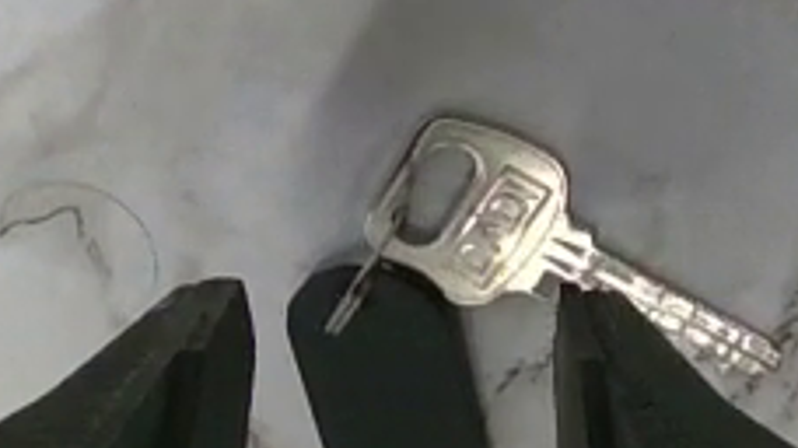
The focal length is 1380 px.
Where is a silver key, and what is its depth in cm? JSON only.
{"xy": [509, 232], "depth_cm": 16.7}
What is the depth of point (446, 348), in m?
0.17
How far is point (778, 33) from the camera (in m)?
0.15
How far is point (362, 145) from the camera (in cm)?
16.5
